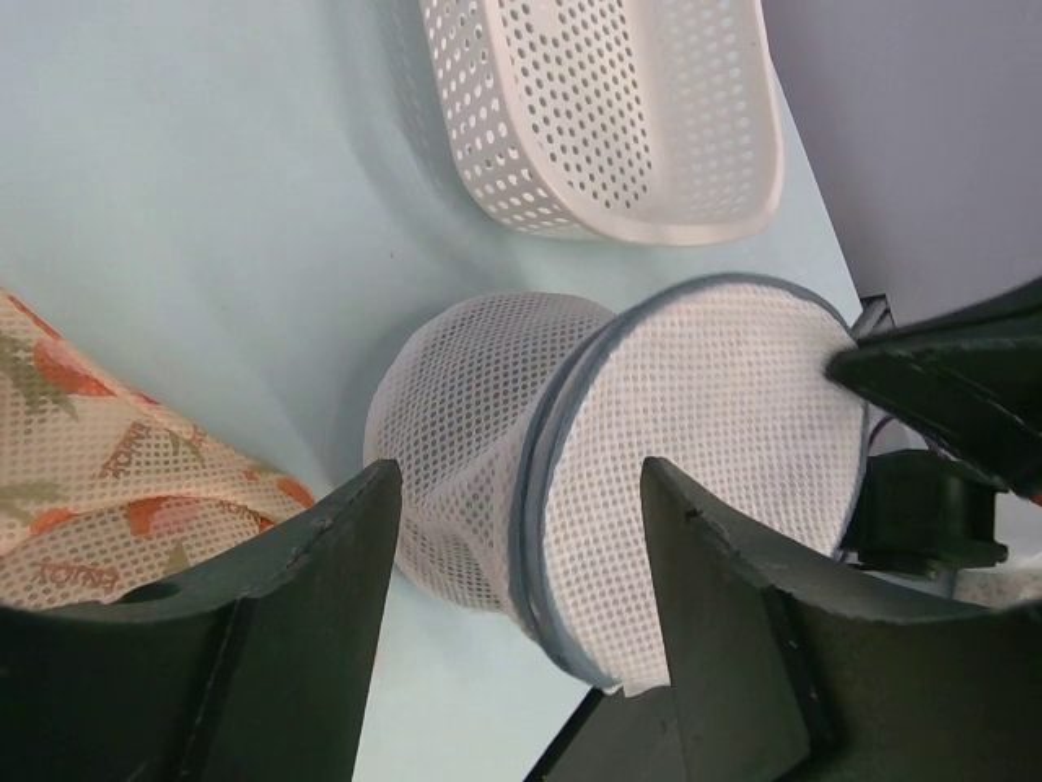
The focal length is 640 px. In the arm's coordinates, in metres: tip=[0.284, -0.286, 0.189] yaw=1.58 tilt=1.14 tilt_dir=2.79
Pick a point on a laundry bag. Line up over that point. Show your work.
Laundry bag: at (736, 411)
Going straight down, the gripper lands at: (291, 478)
Gap right in the picture ~ 0.117 m
Gap up in the picture ~ 0.024 m
Picture right, in the arm's axes = (cos(yaw), sin(yaw)) = (cos(1.58), sin(1.58)) = (-0.009, 1.000)
Picture up, in the arm's axes = (-sin(yaw), cos(yaw)) = (-1.000, -0.009)
Move = gap right * picture right + gap up * picture up = 0.117 * (-0.009, 1.000) + 0.024 * (-1.000, -0.009) = (-0.025, 0.117) m
New position = tip + move = (0.284, -0.286) + (-0.025, 0.117) = (0.259, -0.169) m
Distance to move = sqrt((-0.025)**2 + 0.117**2) = 0.120 m
Lined up to begin with (within 0.02 m)? 0.120 >= 0.02, so no
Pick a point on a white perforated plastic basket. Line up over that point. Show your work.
White perforated plastic basket: at (609, 118)
Going straight down, the gripper lands at: (291, 478)
Gap right in the picture ~ 0.208 m
Gap up in the picture ~ 0.250 m
Picture right, in the arm's axes = (cos(yaw), sin(yaw)) = (cos(1.58), sin(1.58)) = (-0.009, 1.000)
Picture up, in the arm's axes = (-sin(yaw), cos(yaw)) = (-1.000, -0.009)
Move = gap right * picture right + gap up * picture up = 0.208 * (-0.009, 1.000) + 0.250 * (-1.000, -0.009) = (-0.252, 0.206) m
New position = tip + move = (0.284, -0.286) + (-0.252, 0.206) = (0.032, -0.080) m
Distance to move = sqrt((-0.252)**2 + 0.206**2) = 0.325 m
Lined up to begin with (within 0.02 m)? 0.325 >= 0.02, so no
